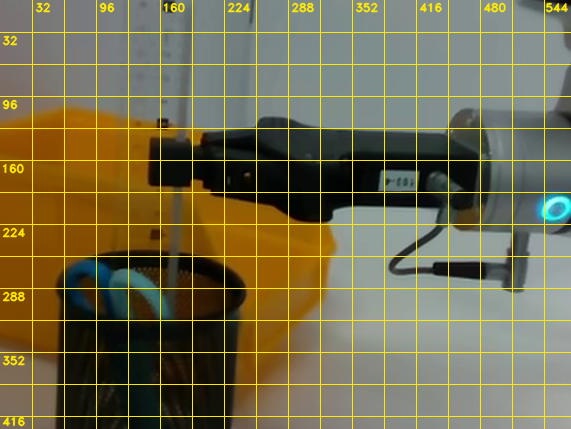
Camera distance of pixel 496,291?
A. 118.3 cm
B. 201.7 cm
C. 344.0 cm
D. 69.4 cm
D. 69.4 cm

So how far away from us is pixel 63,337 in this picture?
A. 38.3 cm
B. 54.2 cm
A. 38.3 cm

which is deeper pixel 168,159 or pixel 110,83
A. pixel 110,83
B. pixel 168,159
A. pixel 110,83

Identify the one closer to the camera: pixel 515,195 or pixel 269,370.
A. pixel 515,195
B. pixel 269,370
A. pixel 515,195

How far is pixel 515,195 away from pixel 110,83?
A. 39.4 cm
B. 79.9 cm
A. 39.4 cm

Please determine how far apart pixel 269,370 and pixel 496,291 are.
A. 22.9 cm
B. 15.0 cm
A. 22.9 cm

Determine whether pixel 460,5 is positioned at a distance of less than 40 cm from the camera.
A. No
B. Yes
A. No

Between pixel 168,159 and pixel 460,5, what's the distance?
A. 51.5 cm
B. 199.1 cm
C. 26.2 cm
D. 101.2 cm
A. 51.5 cm

